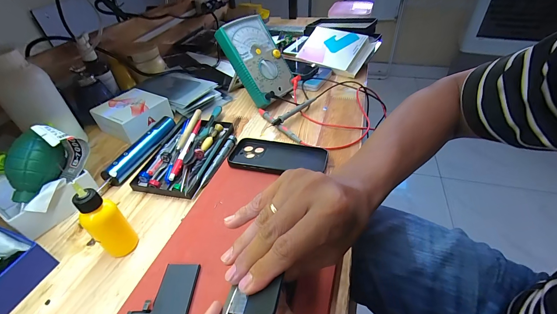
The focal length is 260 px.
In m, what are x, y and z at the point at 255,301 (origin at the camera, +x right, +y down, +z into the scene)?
(-0.016, 0.101, 0.186)

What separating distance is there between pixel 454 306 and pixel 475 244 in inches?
3.84

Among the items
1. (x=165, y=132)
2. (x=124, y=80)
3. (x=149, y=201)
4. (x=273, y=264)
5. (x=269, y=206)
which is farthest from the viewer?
(x=124, y=80)

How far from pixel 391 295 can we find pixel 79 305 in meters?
0.41

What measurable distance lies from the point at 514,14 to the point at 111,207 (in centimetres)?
182.8

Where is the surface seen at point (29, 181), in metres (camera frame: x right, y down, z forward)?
(-0.325, 0.032, 0.344)

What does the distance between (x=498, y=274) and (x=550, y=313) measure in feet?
0.38

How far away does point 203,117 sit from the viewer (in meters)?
0.53

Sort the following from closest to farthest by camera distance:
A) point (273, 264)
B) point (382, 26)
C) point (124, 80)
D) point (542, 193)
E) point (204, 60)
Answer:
1. point (273, 264)
2. point (124, 80)
3. point (204, 60)
4. point (542, 193)
5. point (382, 26)

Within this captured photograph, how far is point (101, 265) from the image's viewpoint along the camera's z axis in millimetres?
304

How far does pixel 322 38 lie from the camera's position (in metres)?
0.69

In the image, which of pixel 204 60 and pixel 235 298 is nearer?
pixel 235 298

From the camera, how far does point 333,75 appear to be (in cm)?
65.9

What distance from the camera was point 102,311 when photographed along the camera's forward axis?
26.6 centimetres

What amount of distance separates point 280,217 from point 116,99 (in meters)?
0.48

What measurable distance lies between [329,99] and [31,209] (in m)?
0.51

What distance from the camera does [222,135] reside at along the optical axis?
1.589ft

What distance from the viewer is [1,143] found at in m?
0.42

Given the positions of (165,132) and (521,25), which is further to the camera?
(521,25)

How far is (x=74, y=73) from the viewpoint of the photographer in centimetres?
48.9

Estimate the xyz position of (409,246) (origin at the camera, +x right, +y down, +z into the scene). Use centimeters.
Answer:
(20.1, 13.6, 40.4)

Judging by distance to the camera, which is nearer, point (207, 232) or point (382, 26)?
point (207, 232)

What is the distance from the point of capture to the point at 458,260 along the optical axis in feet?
1.28
